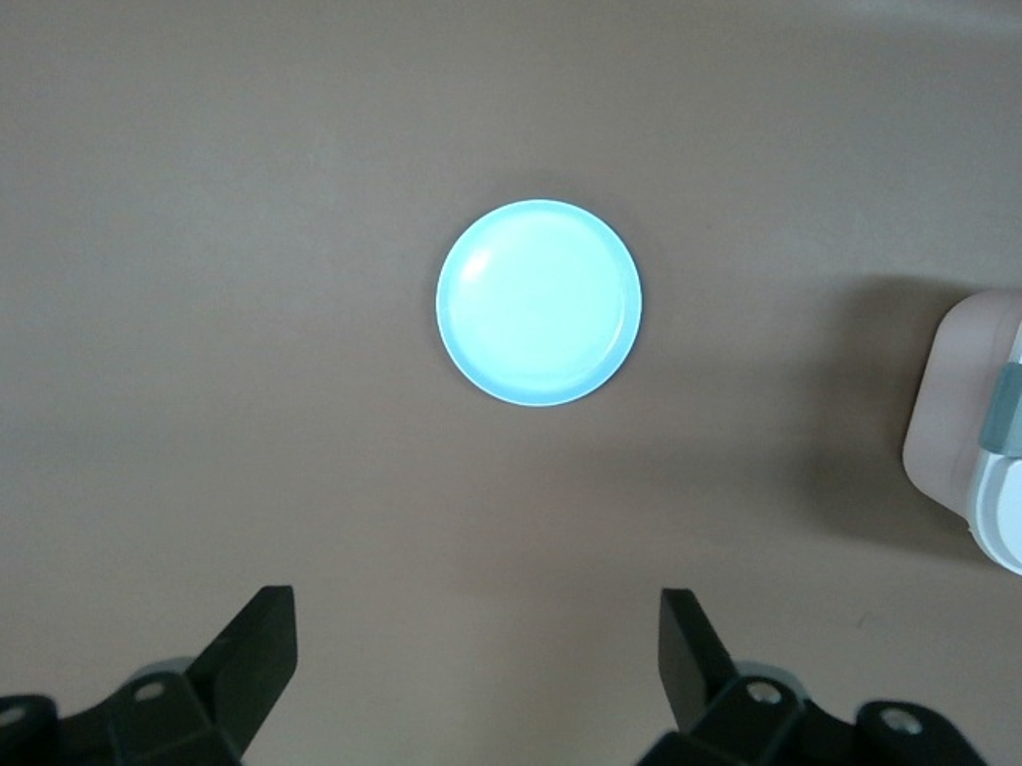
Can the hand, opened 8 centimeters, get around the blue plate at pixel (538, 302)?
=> no
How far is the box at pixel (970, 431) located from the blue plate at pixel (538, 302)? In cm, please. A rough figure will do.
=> 37
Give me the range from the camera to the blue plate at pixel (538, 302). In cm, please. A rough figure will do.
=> 58
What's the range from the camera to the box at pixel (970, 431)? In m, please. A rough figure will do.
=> 0.48
